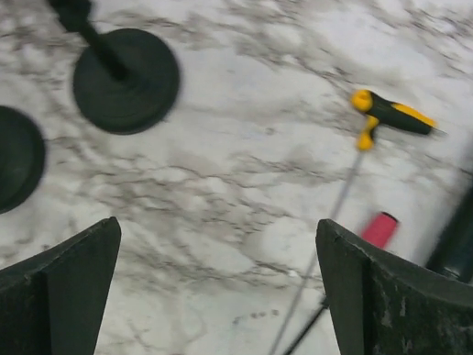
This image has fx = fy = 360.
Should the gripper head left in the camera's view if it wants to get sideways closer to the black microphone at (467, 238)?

no

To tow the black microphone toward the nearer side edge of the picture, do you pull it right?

yes

